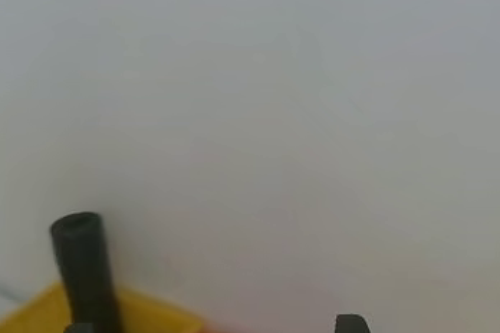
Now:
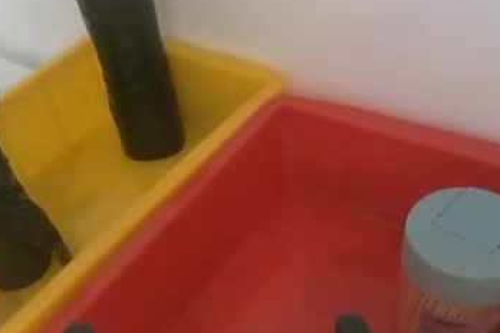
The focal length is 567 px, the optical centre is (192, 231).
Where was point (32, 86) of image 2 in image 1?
[12, 321]
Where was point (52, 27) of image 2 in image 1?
[27, 270]
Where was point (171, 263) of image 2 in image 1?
out of view
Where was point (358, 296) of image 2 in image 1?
out of view
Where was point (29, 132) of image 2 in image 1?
out of view
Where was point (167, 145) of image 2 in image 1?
out of view
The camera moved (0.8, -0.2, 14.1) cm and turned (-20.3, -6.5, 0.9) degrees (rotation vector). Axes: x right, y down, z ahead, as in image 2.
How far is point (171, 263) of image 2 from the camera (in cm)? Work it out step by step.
Same point in image 1: out of view, so can't triangulate
Estimated depth ≈ 29.8 cm
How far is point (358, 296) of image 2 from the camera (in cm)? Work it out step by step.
Same point in image 1: out of view, so can't triangulate
Estimated depth ≈ 31.3 cm
